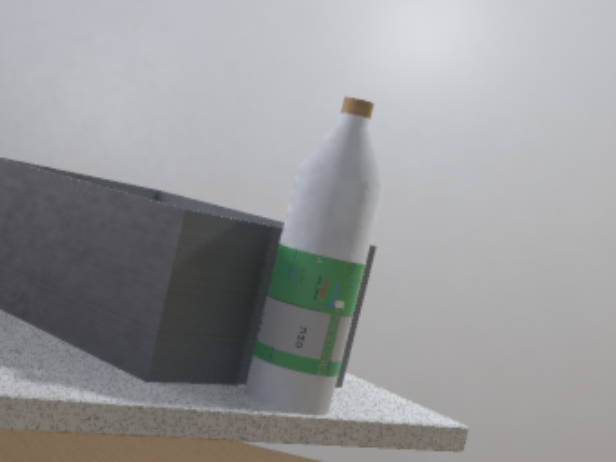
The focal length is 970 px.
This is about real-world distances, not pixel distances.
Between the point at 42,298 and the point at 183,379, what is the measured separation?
0.207 metres

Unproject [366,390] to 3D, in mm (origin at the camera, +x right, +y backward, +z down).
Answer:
(69, -1165, 190)

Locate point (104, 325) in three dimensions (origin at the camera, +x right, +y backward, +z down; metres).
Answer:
(-0.206, -0.965, 0.096)

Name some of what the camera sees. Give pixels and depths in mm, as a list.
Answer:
- bottle (319, 269): 941 mm

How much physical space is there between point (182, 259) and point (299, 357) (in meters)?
0.149

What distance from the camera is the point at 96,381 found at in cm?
86.5

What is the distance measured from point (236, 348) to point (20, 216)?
30.7 centimetres

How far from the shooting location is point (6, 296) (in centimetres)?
108.9

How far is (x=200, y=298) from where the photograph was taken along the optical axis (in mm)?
943

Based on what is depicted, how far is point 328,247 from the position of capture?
0.941m

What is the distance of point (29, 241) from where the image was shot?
107.1cm

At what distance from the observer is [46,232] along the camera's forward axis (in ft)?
3.452

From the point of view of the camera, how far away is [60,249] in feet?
3.380

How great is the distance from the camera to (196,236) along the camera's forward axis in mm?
924
